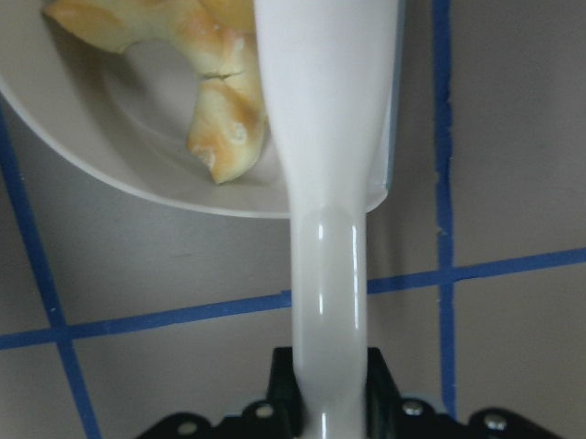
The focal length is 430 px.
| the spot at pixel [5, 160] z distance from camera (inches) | 9 |
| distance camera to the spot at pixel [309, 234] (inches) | 4 |
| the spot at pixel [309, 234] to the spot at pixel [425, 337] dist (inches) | 8 |
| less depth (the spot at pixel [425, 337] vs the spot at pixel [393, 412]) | spot at pixel [393, 412] |
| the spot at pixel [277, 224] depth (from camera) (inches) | 10 |
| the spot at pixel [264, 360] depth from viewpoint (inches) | 11 |
